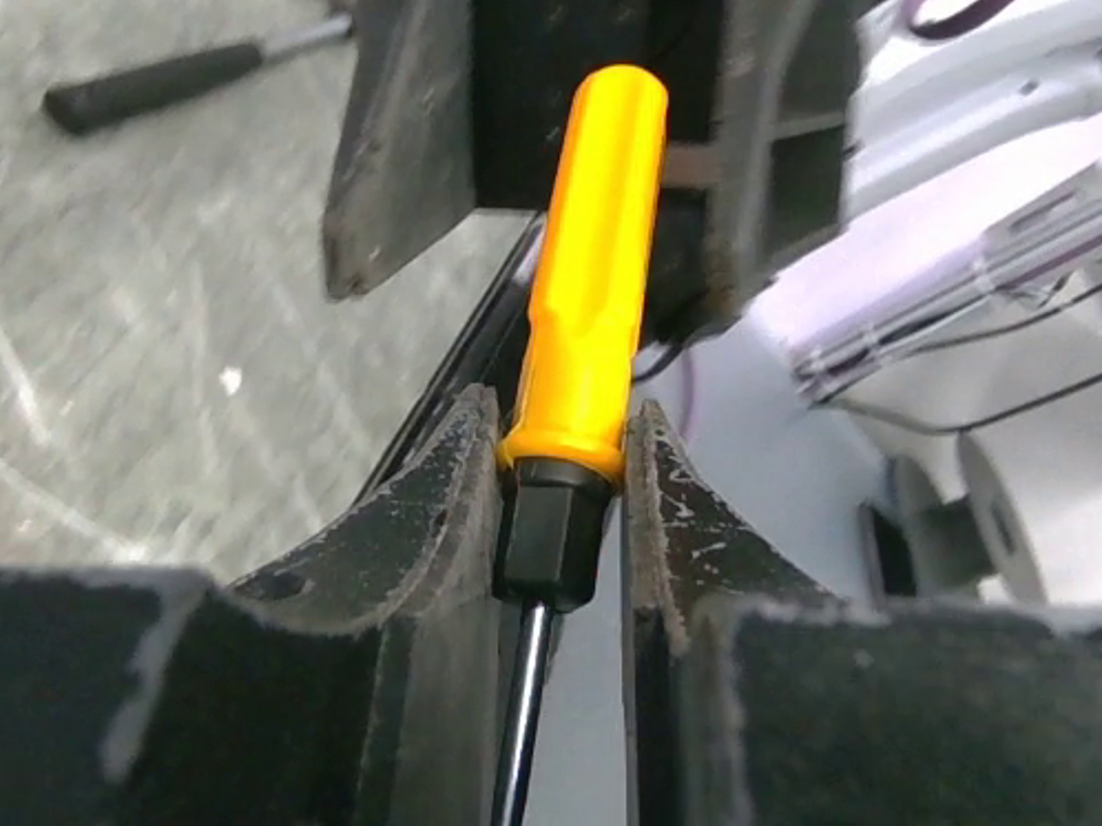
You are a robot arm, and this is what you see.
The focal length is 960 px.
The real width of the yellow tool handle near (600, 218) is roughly 0.015 metres.
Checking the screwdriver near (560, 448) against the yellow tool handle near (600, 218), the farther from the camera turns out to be the yellow tool handle.
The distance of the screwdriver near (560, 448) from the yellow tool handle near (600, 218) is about 0.037 metres.
